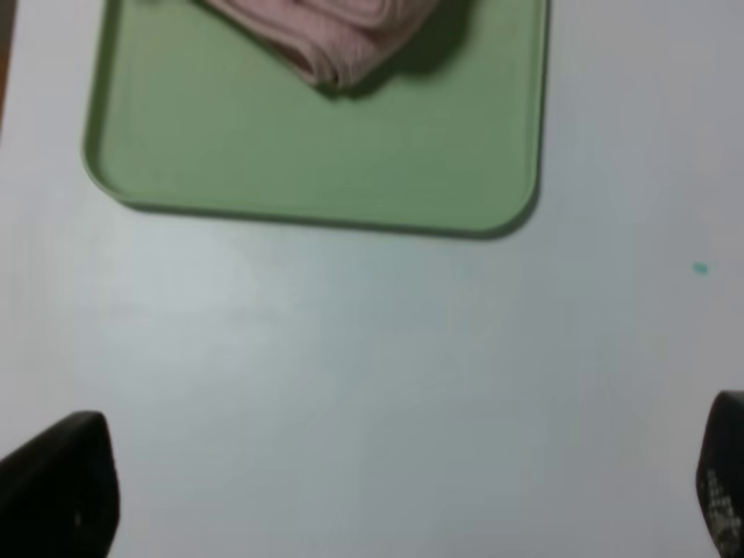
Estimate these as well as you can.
Query: Sideways move to line up with the tray at (313, 151), please. No need to be exact.
Result: 4 centimeters left.
Query: how far in front of the tool tip is the tray at (313, 151), along the approach
No need to be exact.
Result: About 30 centimeters.
